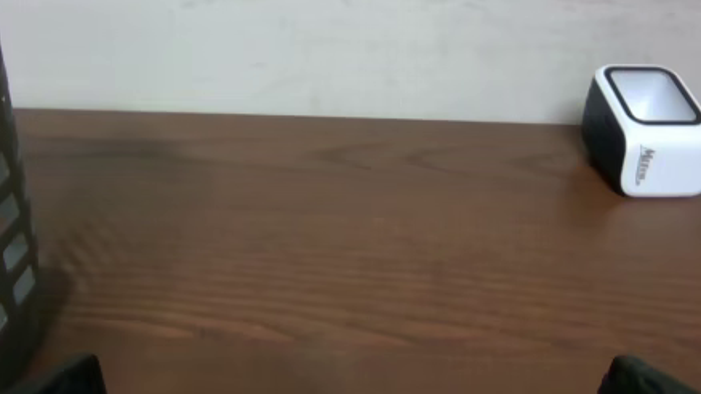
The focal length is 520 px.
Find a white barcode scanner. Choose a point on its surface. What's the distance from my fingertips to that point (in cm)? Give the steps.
Where the fingertips would meet: pixel (341, 381), depth ≈ 9.5 cm
White barcode scanner: pixel (653, 141), depth ≈ 44.7 cm
Ahead = object depth - fingertip depth = 44.7 - 9.5 = 35.2 cm
Right of the fingertips ≈ 26.7 cm
Down from the fingertips ≈ -8.2 cm
Straight-line distance = √(ahead² + right² + down²) = √(35.2² + 26.7² + (-8.2)²) = 44.9 cm
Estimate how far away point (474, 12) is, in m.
0.55
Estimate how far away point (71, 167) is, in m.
0.50
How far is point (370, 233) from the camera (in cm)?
41.6
